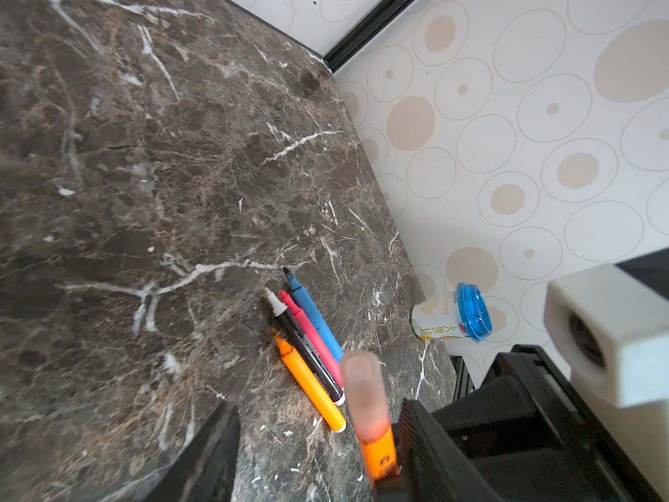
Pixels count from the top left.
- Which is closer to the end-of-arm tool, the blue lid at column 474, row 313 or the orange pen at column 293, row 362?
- the orange pen
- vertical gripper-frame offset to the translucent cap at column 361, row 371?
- 0.5 cm up
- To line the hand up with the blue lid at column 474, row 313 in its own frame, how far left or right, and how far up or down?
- 24.8 cm to the right, 19.6 cm down
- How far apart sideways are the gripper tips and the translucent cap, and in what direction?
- 1.5 cm to the right
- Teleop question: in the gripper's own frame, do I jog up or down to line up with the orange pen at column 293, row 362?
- down
